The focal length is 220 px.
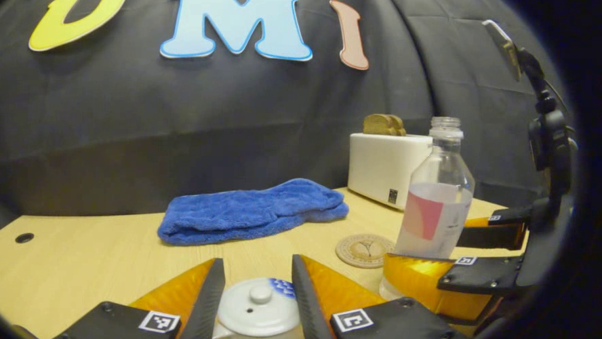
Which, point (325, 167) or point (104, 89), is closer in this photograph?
point (104, 89)

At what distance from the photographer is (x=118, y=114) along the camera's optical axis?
320 millimetres

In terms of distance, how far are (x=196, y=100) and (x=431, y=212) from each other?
46.2cm

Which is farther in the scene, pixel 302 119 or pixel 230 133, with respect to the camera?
pixel 302 119

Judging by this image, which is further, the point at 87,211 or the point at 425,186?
the point at 87,211

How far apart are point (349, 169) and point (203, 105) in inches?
16.21

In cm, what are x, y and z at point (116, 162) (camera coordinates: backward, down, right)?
(-33.8, -1.6, -38.6)

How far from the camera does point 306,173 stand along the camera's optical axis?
56.9cm

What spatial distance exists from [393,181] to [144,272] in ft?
1.59

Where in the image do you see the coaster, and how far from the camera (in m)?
(364, 250), 0.294 m

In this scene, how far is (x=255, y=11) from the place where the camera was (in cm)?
42.3

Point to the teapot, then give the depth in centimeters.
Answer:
(255, 324), 9.4 centimeters

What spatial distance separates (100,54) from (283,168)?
0.56 m

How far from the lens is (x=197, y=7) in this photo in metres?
0.35

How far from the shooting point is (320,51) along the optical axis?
0.53m

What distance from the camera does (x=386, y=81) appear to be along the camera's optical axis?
2.151 ft

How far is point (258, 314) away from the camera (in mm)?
101

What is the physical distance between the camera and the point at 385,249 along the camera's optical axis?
29.3cm

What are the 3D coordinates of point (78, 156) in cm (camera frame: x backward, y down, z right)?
(-28.1, -3.2, -47.4)
